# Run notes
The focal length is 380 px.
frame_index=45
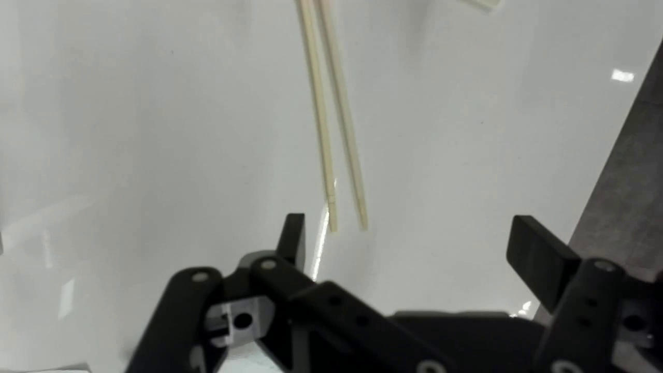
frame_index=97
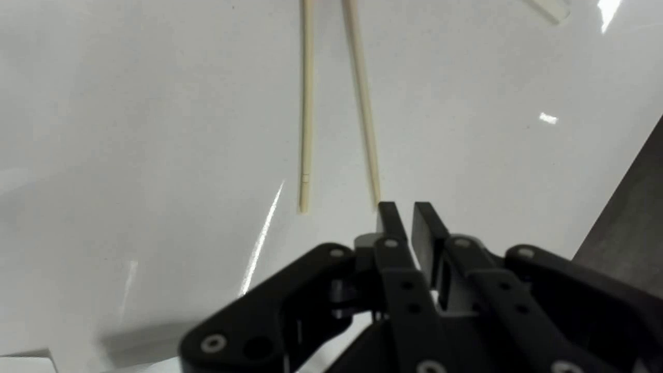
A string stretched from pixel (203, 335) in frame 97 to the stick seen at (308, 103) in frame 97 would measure 18cm.
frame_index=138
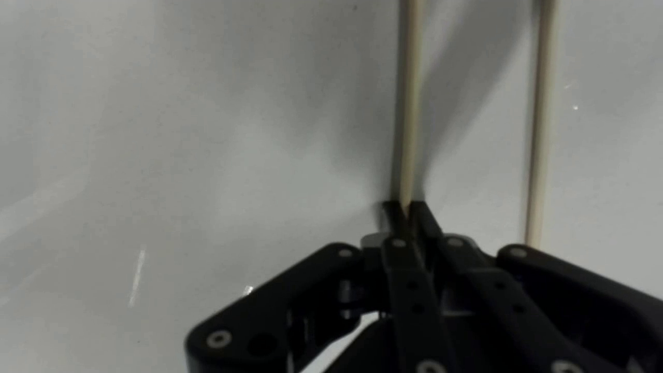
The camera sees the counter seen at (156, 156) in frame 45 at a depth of 27cm.
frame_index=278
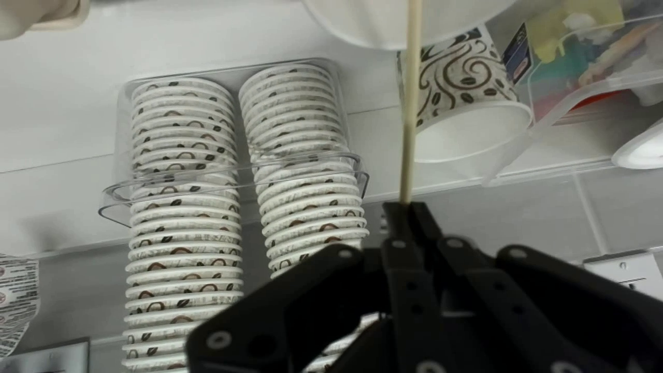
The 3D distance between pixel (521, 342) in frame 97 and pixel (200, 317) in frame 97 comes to 27cm.
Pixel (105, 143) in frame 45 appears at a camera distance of 27cm.
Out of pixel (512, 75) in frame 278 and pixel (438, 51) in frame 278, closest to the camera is pixel (438, 51) in frame 278.
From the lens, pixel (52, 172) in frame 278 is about 44cm away.
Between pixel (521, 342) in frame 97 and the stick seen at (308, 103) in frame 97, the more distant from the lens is the stick seen at (308, 103) in frame 97.
